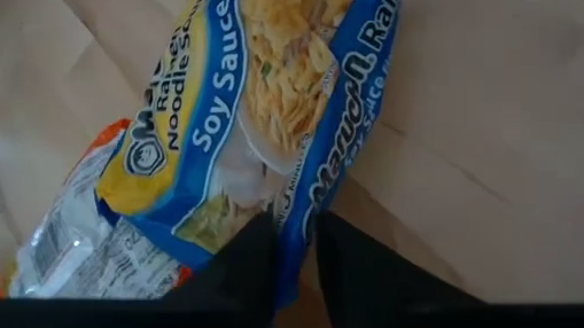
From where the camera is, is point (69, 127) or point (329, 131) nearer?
point (329, 131)

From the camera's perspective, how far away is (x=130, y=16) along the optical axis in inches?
8.72

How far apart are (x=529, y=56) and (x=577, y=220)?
5.8cm

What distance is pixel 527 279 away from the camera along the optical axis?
12.6 cm

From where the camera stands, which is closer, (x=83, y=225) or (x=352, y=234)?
(x=352, y=234)

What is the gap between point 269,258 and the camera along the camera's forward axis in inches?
3.29

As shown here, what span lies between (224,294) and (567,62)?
0.451 feet

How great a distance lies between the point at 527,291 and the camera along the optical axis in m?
0.125

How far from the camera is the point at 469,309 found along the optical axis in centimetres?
4.4

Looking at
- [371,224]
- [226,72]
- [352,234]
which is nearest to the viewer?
[352,234]

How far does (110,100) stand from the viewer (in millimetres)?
217

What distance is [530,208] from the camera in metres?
0.129

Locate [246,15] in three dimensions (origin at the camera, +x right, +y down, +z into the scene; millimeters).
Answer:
(-15, -48, 120)

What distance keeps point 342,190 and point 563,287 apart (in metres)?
0.078

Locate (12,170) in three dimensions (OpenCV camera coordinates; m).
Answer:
(-0.197, 0.004, 0.246)

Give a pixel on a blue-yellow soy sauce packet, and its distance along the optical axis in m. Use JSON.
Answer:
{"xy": [264, 93], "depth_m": 0.113}

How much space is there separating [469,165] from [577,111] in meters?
0.036

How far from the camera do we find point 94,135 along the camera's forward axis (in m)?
0.218
